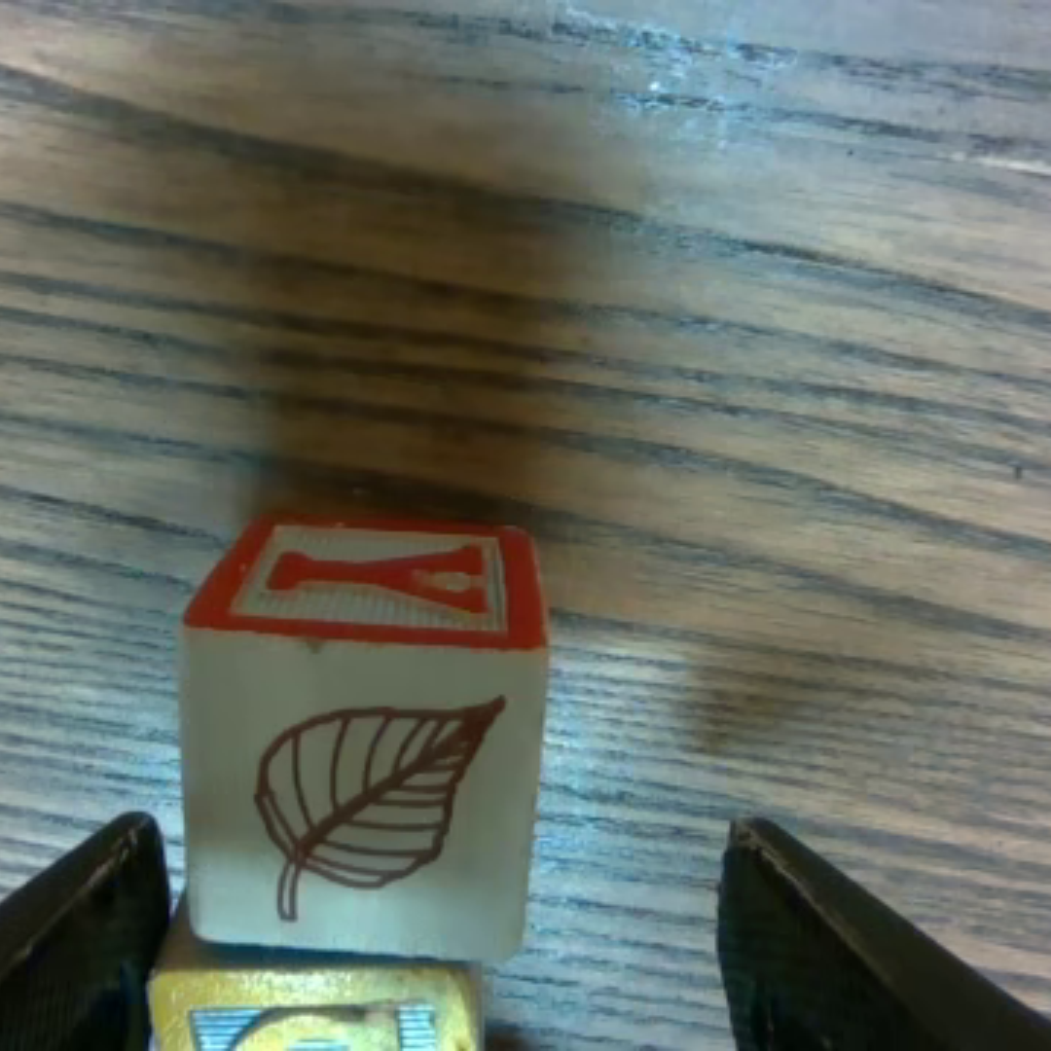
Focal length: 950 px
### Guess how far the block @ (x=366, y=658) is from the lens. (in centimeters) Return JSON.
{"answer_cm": 7.3}

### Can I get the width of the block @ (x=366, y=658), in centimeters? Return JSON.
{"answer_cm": 2.8}

